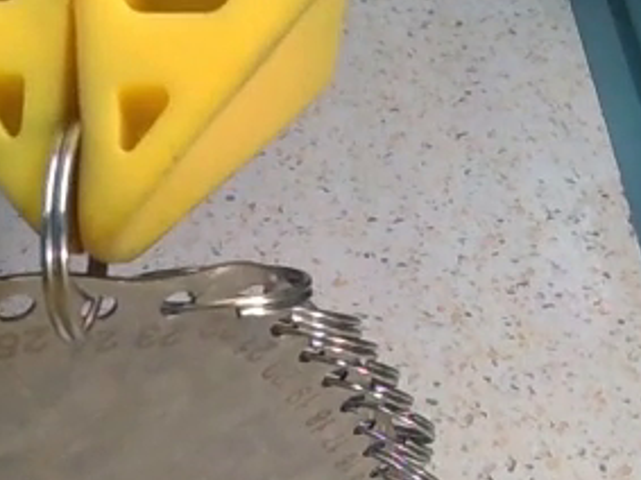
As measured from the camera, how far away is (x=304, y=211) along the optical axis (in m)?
0.354

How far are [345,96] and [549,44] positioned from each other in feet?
0.315

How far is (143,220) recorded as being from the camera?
8.6 centimetres

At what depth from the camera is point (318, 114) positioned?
1.278ft

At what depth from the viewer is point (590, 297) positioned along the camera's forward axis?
327mm

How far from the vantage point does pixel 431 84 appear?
0.401 metres

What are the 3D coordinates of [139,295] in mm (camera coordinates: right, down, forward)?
(-21, 6, 99)

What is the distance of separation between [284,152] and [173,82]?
0.972 ft

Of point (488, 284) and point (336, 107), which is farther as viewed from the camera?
point (336, 107)

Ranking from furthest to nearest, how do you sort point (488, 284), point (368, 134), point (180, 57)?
point (368, 134) > point (488, 284) > point (180, 57)

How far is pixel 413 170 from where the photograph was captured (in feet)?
1.205

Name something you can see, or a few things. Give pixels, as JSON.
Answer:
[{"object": "small ring", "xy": [57, 225]}]

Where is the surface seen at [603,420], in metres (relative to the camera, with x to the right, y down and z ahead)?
(0.088, 0.057, 0.296)

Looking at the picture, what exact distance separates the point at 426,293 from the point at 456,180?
0.191ft

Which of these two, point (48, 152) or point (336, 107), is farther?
point (336, 107)

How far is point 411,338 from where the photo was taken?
0.315 m

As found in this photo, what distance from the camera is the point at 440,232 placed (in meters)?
0.347
